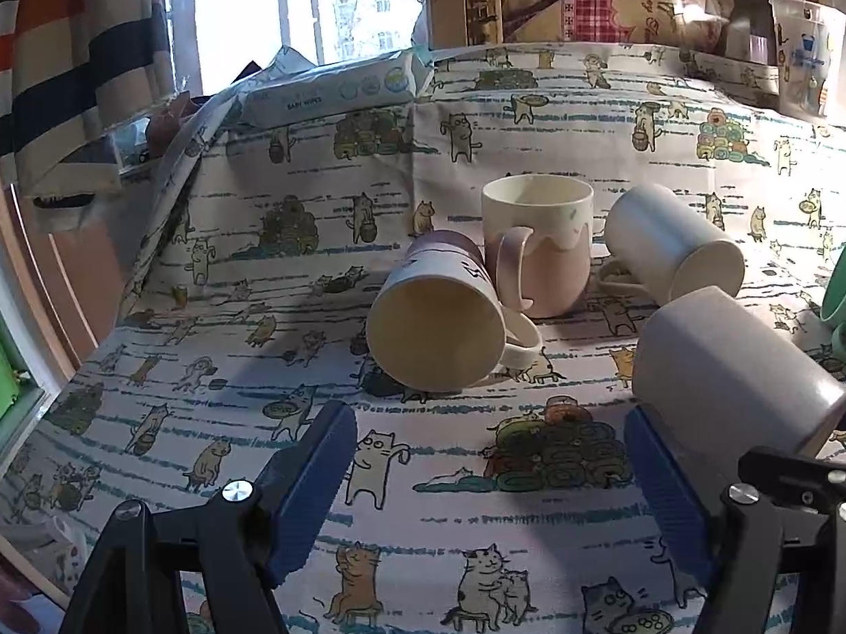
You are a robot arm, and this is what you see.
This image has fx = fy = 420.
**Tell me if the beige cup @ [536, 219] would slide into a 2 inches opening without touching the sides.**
No

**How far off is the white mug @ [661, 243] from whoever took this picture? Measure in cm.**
28.5 centimetres.

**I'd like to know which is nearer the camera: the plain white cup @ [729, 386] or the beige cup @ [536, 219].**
Pretty sure it's the plain white cup.

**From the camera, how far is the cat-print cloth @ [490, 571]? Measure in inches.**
About 6.0 inches from the camera.

